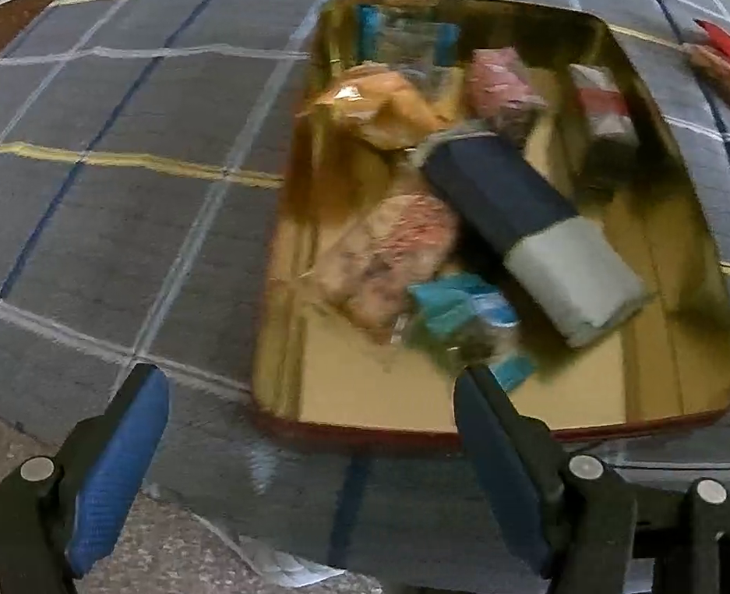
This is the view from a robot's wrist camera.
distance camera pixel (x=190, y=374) 18.7 cm
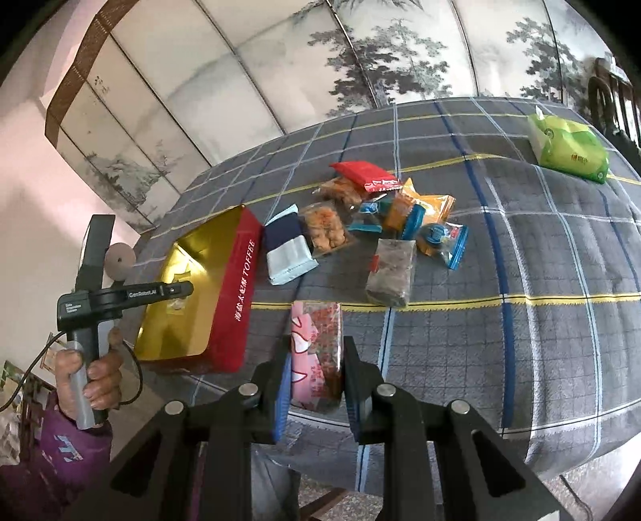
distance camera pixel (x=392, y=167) 33.1 cm
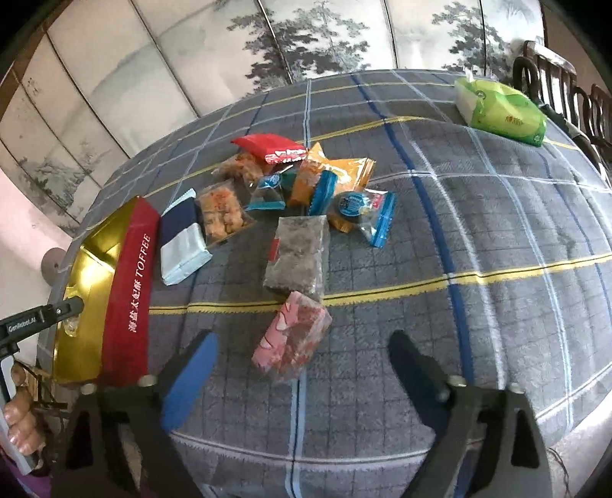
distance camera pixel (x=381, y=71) 39.2 cm
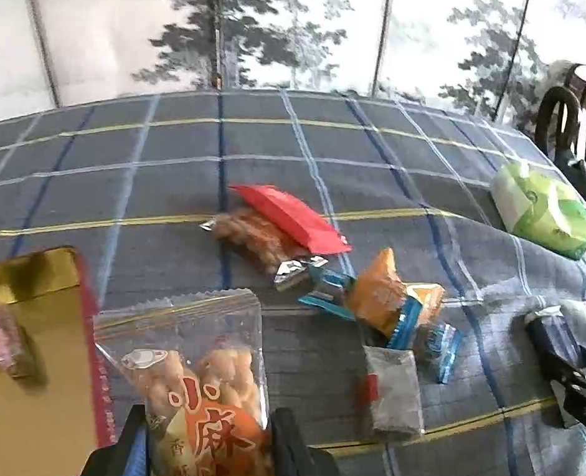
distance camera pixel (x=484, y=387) 25.7 cm
